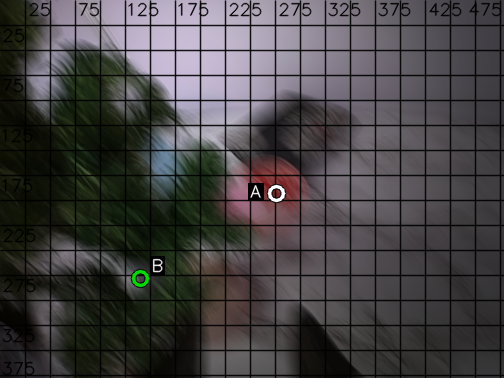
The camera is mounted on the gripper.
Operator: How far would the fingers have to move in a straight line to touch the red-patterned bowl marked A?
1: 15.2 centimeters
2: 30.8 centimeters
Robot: 2
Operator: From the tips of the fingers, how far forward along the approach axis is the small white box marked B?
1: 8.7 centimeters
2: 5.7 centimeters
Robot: 2
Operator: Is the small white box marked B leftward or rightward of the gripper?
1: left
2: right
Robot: 1
